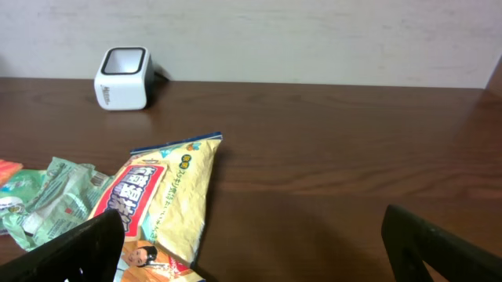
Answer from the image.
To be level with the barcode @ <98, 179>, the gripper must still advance 6.8 inches.
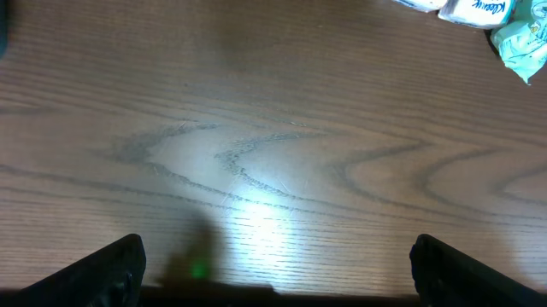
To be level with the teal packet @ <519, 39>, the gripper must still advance 7.7 inches.
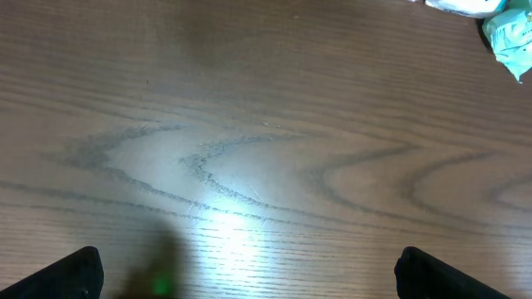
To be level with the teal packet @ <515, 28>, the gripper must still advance 7.7 inches.
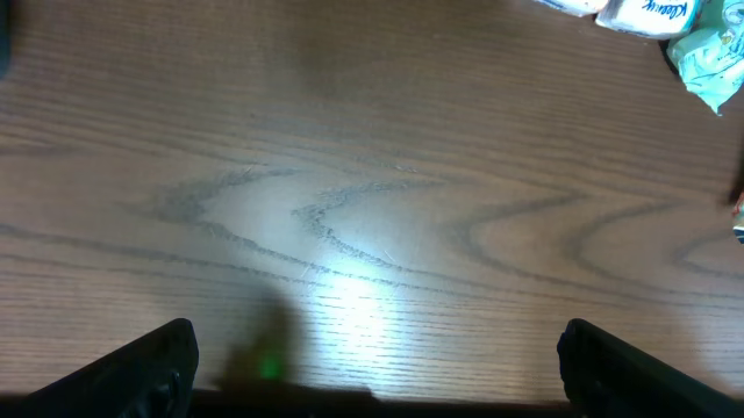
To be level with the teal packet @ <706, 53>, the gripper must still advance 7.7 inches.
